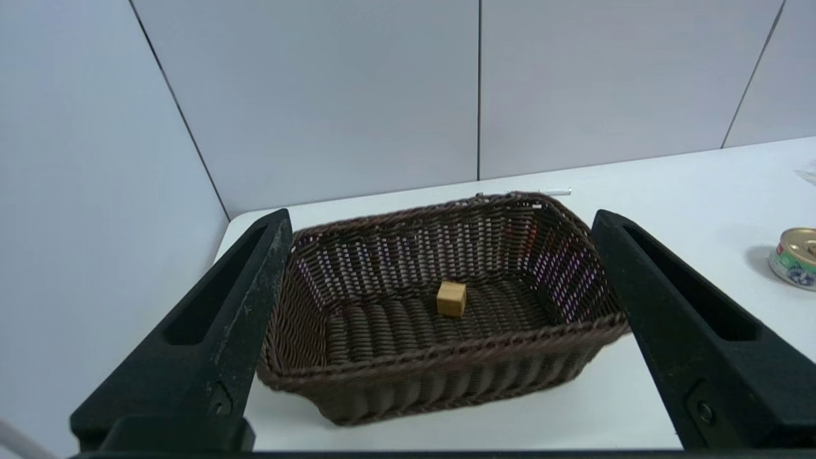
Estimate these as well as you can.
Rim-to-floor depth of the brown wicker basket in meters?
0.10 meters.
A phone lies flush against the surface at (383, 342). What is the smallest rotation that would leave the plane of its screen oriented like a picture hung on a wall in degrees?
87 degrees.
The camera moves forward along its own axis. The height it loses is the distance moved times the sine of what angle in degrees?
39 degrees.
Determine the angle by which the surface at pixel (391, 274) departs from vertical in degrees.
19 degrees.
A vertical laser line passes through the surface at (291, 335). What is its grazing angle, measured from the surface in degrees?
11 degrees.
